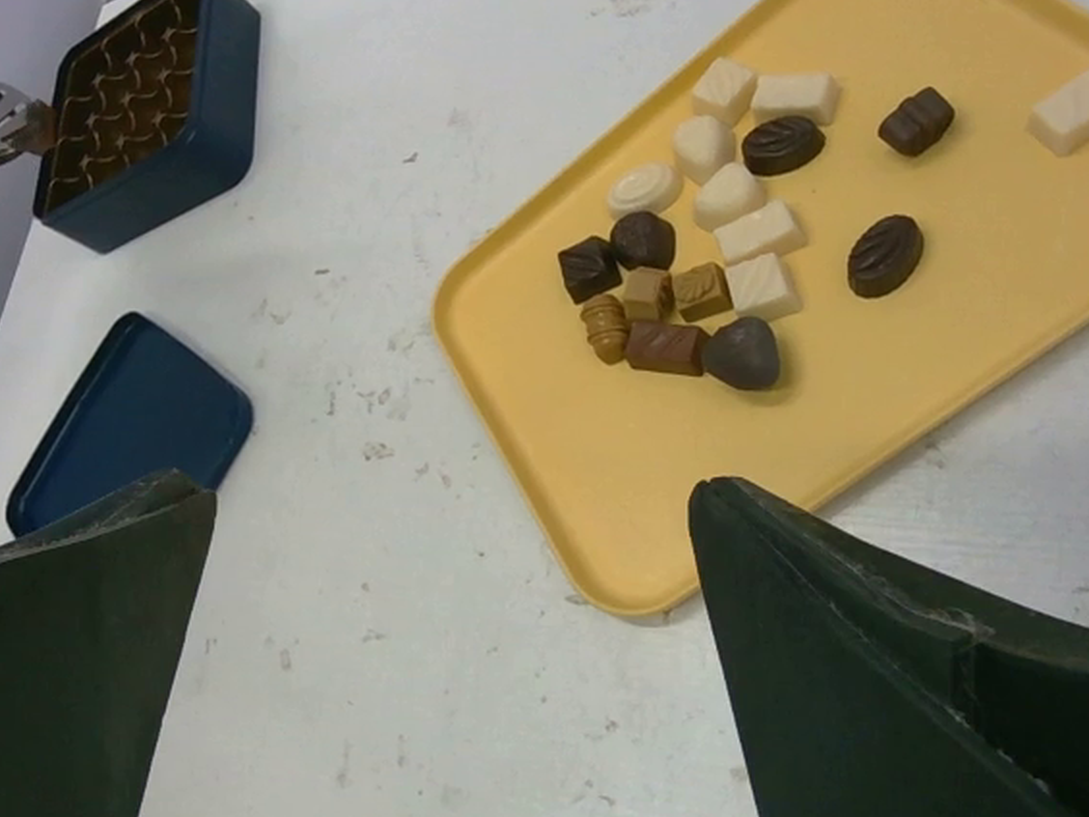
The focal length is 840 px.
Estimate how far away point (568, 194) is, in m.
0.454
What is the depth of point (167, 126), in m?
0.627
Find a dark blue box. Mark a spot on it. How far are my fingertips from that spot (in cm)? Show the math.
Where the fingertips would meet: at (446, 486), depth ≈ 14.9 cm
Dark blue box: at (159, 76), depth ≈ 67.2 cm
Forward = object depth - fingertip depth = 67.2 - 14.9 = 52.3 cm
Right of the fingertips ≈ -24.2 cm
Down from the fingertips ≈ -26.5 cm
Distance = √(forward² + right² + down²) = √(52.3² + (-24.2)² + (-26.5)²) = 63.4 cm
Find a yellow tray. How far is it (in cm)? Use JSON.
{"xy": [904, 12], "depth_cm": 38.4}
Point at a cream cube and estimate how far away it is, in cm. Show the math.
Position in the image: (755, 279)
Edge pixels: (752, 259), (772, 319)
Size in the image = √((772 - 752)² + (319 - 259)²) = 63 px
Actual size ≈ 2.8 cm
Distance = focal length · actual size / size in the image = 840 · 2.8 / 63 = 37.3 cm
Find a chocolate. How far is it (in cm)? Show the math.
Position in the image: (887, 253)
Edge pixels: (851, 290), (917, 224)
Size in the image = √((917 - 851)² + (290 - 224)²) = 93 px
Actual size ≈ 3.6 cm
Distance = focal length · actual size / size in the image = 840 · 3.6 / 93 = 32.5 cm
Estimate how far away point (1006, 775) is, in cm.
6.5
